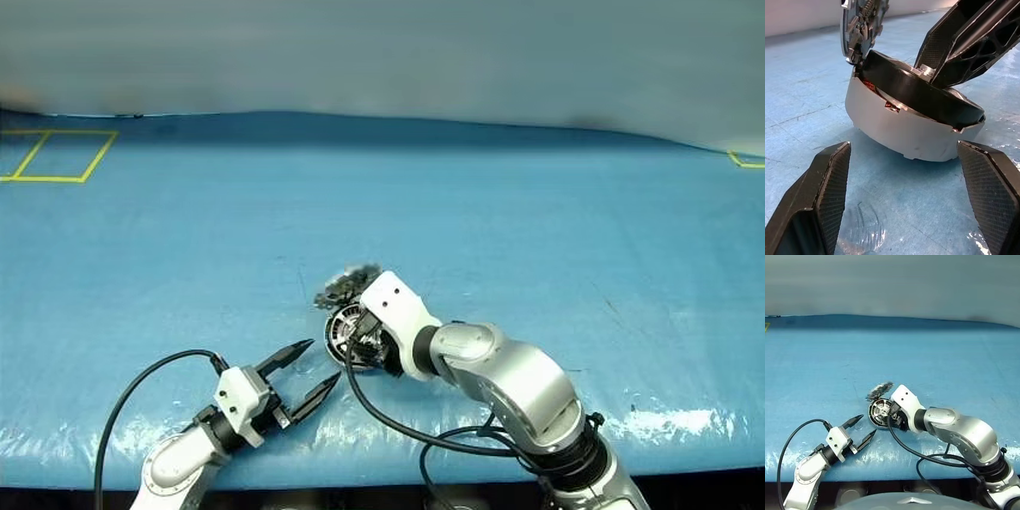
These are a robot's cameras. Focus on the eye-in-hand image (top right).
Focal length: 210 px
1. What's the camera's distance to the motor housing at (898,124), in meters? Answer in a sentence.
In camera coordinates, the motor housing at (898,124) has a depth of 0.111 meters.
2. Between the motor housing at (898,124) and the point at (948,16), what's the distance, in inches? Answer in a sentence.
The Euclidean distance from the motor housing at (898,124) to the point at (948,16) measures 3.3 inches.
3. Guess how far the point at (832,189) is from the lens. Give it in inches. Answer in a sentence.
The point at (832,189) lies at roughly 3.0 inches from the camera.
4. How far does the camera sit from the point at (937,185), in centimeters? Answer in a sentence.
The point at (937,185) is at a depth of 12.5 centimeters.
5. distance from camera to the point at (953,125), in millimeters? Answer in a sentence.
From where the picture was taken, the point at (953,125) is about 114 millimeters away.
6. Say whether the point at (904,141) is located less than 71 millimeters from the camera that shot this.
No.
